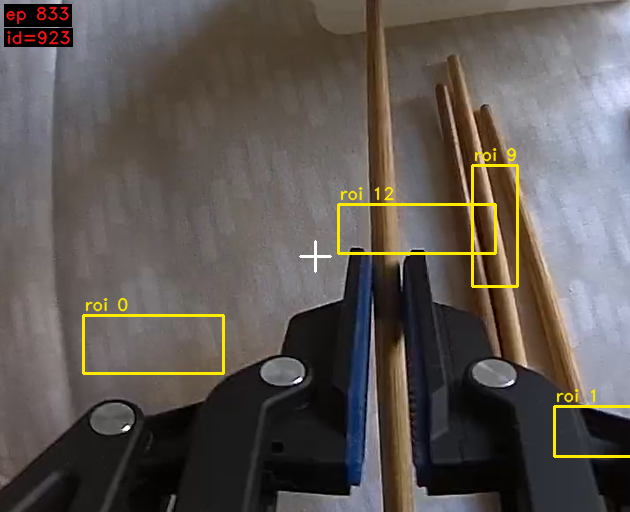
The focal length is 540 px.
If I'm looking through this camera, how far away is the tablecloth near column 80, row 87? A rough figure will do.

It's roughly 171 mm from the lens.

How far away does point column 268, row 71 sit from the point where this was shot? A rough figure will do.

The depth is 169 mm.

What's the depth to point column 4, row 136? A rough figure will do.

Its depth is about 169 mm.

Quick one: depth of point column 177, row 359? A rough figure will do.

Somewhere near 157 mm.

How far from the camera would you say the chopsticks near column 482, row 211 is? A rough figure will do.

It's roughly 157 mm from the lens.

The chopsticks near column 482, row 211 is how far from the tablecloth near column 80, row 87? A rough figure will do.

Best guess: 140 mm.

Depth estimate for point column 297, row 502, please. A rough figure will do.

The camera is 151 mm from point column 297, row 502.

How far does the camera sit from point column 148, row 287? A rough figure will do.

Point column 148, row 287 sits about 161 mm away.

